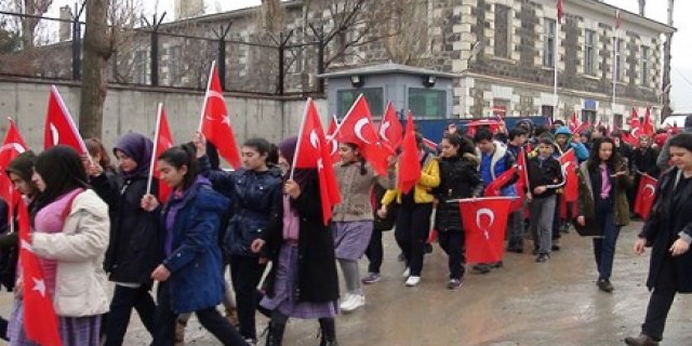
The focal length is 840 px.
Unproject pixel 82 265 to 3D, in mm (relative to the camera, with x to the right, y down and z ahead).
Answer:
(-1458, 514, 4729)

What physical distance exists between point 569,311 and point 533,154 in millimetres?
3357

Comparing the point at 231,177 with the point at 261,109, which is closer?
the point at 231,177

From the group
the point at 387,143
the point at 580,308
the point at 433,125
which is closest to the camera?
the point at 580,308

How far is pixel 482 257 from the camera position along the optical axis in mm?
9137

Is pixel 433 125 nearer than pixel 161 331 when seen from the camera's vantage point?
No

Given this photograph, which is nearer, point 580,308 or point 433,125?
point 580,308

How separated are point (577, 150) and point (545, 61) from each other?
19900 mm

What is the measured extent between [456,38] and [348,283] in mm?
20610

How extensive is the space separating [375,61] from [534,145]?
17.6 meters

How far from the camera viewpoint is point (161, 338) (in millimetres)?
5431

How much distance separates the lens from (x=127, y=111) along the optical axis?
18.1m

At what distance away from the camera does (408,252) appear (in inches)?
365

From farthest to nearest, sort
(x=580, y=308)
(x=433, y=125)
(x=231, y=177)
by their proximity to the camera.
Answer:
(x=433, y=125) > (x=580, y=308) > (x=231, y=177)

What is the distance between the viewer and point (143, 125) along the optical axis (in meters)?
18.5

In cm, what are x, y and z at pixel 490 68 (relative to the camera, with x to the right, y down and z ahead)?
(488, -353, 2825)

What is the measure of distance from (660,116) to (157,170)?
37722 mm

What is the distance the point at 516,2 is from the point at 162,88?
1510cm

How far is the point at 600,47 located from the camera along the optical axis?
114ft

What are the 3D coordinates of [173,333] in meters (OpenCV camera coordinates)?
(-1.11, 1.03, 5.45)

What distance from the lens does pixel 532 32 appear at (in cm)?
3030

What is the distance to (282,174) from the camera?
644cm

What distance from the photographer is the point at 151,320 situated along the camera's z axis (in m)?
6.08
